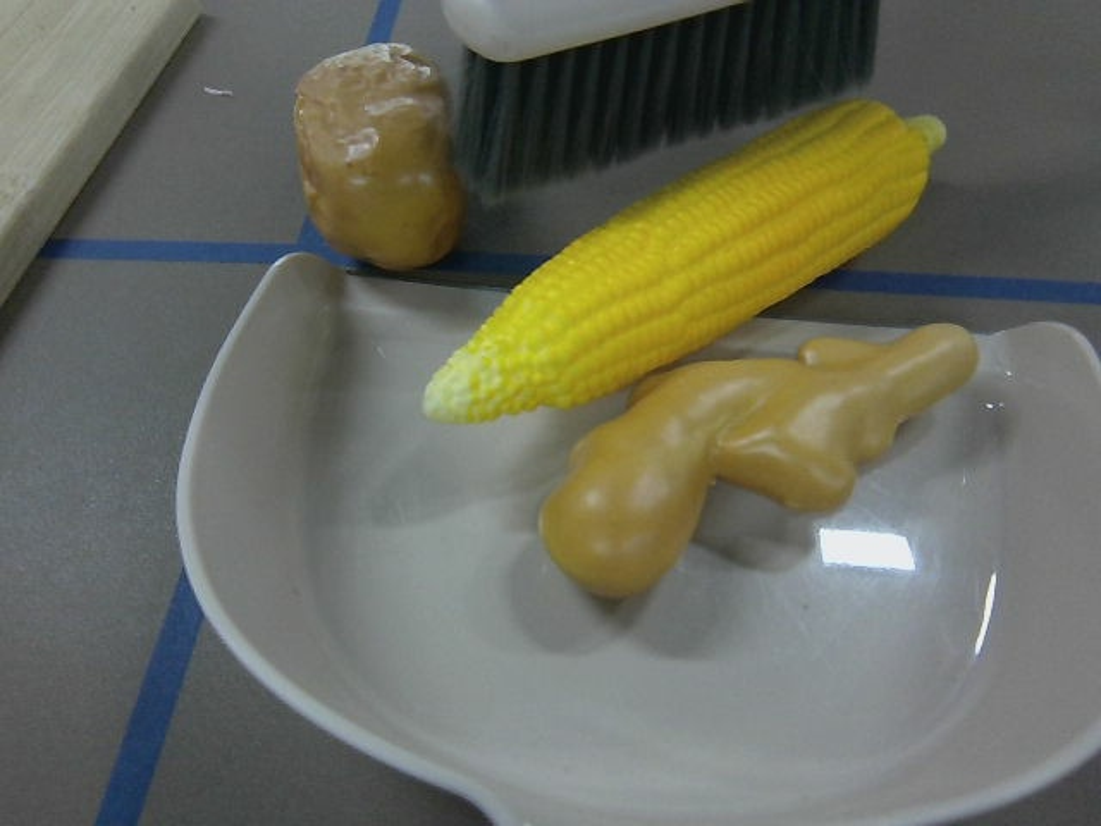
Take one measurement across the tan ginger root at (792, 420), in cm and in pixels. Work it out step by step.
Actual size ≈ 12.5 cm
Opposite edges: (541, 530), (973, 342)
Apparent size = √((973 - 541)² + (530 - 342)²) = 471 px
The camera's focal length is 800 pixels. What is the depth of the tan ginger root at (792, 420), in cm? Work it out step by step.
Depth = focal length × actual size / apparent size = 800 × 12.5 / 471 = 21.2 cm
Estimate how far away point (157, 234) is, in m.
0.291
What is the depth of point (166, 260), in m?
0.284
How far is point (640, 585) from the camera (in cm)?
19.6
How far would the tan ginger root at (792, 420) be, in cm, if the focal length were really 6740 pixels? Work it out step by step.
Depth = focal length × actual size / apparent size = 6740 × 12.5 / 471 = 178.9 cm
